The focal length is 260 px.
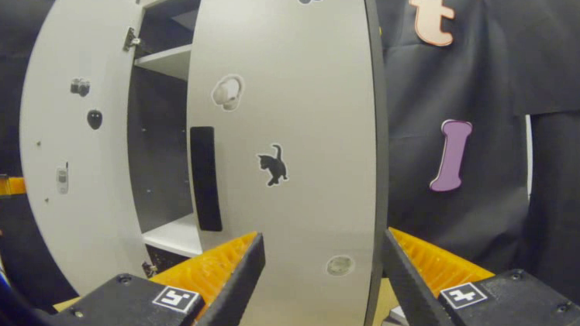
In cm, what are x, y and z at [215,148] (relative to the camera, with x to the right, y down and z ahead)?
(-10.8, -2.2, 34.6)

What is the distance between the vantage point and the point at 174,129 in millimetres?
574

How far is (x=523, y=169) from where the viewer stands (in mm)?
607

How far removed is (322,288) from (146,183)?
0.44 meters

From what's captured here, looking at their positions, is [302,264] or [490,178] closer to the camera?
[302,264]

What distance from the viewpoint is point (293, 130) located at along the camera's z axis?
328 mm

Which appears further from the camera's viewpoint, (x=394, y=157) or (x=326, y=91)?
(x=394, y=157)

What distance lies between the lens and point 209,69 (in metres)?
0.33

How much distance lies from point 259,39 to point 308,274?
0.42 metres

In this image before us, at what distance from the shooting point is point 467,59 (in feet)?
2.16

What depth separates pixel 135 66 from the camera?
42.0cm

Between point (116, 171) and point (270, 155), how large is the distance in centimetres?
34.1

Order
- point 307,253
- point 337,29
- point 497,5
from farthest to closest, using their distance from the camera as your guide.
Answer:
point 497,5 → point 307,253 → point 337,29

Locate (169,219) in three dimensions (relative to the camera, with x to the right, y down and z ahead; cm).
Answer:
(-31.3, 17.2, 56.8)

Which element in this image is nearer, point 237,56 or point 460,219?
point 237,56

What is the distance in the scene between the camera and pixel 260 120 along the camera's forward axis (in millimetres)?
333

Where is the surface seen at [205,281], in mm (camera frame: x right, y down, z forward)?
(-41, 64, 98)

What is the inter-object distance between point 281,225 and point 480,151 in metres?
0.79

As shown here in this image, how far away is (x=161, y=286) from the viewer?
0.263 ft

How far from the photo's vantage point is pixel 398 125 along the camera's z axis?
0.78 meters

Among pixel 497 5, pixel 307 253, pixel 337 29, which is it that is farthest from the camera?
pixel 497 5

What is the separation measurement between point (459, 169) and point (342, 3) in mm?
758

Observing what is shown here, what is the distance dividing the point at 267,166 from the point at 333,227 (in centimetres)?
13.6
